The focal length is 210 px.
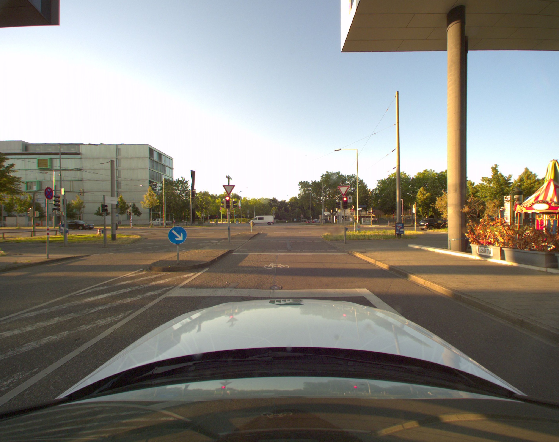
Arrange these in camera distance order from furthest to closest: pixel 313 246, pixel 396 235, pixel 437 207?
pixel 396 235 → pixel 313 246 → pixel 437 207

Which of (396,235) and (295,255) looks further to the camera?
(396,235)

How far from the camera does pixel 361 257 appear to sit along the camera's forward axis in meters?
8.91

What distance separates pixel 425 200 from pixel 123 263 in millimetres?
55475

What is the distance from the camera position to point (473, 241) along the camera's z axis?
7617 mm

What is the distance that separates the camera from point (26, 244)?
49.6 feet

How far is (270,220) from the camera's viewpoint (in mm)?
56225

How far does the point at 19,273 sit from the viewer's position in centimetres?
699

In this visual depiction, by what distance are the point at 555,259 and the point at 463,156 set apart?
18.0ft

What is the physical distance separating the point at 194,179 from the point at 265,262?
2815 inches

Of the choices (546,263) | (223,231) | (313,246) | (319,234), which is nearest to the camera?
(546,263)

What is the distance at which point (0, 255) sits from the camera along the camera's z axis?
33.7ft

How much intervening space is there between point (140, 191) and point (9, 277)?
73852 mm

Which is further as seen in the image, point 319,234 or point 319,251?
point 319,234

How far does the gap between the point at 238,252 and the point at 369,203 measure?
178 ft

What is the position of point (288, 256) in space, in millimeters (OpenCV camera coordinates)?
(228, 1602, 9153)

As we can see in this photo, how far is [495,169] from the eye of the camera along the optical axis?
22788mm

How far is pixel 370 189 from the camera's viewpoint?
2322 inches

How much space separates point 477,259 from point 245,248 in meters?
10.0

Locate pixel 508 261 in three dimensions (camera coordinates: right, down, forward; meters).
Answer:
(6.94, 1.26, 6.44)

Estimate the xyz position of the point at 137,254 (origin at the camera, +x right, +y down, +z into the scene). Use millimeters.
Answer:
(-7380, 1749, 10559)

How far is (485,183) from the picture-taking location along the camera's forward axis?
2329 cm

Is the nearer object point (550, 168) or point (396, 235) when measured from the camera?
point (550, 168)
